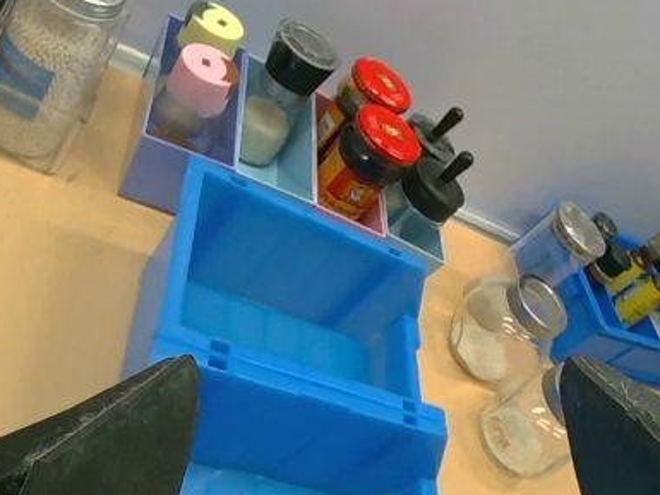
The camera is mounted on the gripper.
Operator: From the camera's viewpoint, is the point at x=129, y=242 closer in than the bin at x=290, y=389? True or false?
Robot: False
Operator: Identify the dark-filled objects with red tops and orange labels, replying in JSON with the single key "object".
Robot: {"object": "jars with red lids"}
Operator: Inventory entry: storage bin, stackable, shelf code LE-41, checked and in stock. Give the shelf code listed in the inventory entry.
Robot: The shelf code listed is LE-41.
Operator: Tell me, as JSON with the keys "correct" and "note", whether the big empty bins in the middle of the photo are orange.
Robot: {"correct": false, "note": "The big empty bins in the middle are blue, not orange."}
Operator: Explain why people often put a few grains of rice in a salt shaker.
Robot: The rice absorbs moisture, which helps keep the salt from clumping.
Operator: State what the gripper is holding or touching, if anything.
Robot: The gripper doesn't appear to be holding anything, as its jaws are open with nothing gripped between them.
